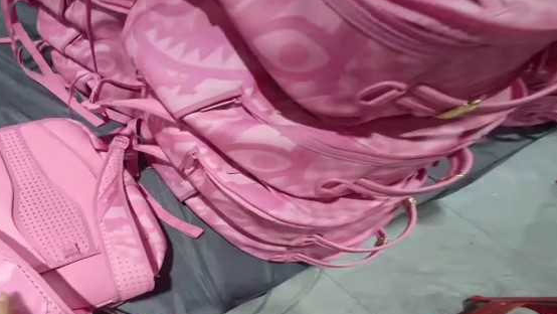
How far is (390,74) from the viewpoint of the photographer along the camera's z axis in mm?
374

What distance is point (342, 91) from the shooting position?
1.290 feet

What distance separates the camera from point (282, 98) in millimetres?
469

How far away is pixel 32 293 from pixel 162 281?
28.7 centimetres

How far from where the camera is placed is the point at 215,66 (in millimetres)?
440

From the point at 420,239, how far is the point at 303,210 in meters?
1.789

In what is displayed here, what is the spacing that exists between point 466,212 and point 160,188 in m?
2.115

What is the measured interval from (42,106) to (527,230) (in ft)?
8.775

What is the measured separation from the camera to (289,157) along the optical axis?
17.06 inches

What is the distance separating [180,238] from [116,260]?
0.239 m

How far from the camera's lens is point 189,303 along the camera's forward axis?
53.7 cm

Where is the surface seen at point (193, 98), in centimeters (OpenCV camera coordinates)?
(-10.4, -10.3, 44.0)

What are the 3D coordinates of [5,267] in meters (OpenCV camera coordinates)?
(-0.317, 0.176, 0.283)

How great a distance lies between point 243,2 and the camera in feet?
1.246

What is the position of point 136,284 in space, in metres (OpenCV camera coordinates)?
(-0.173, 0.231, 0.386)

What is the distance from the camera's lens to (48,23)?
70.8 cm

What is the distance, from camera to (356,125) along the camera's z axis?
47.7 centimetres
